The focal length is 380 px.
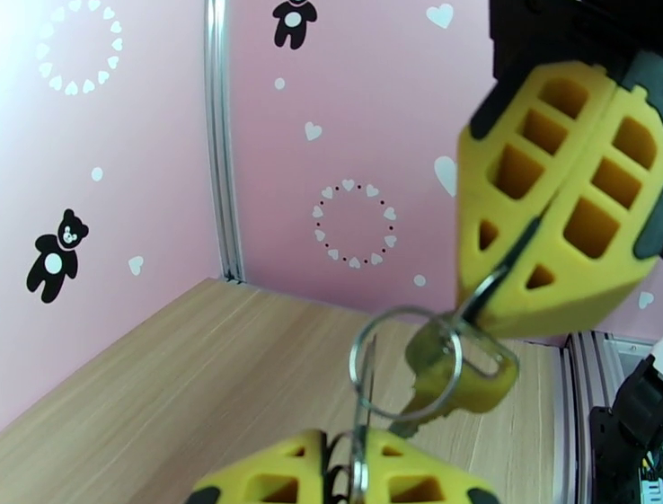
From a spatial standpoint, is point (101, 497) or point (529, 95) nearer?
point (529, 95)

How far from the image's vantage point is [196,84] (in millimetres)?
684

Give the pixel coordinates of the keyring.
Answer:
(353, 360)

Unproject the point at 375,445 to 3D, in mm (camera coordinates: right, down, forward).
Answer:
(10, 44, 78)

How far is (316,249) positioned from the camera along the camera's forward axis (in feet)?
2.50

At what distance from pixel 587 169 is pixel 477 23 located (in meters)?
0.57

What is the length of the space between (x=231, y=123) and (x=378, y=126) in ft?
1.06

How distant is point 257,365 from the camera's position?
1.746 feet

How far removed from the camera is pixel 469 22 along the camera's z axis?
0.49m

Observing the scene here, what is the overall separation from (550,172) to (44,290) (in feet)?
2.04

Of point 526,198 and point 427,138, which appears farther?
point 427,138

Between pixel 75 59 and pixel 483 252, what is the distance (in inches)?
25.16

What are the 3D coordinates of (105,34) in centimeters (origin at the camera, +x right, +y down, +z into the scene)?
(-38.4, -36.8, 45.7)

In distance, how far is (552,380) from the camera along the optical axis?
456 millimetres

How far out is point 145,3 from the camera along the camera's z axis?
0.51m

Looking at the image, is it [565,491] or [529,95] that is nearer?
[529,95]

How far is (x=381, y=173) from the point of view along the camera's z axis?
25.61 inches

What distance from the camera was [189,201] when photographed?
73.3cm
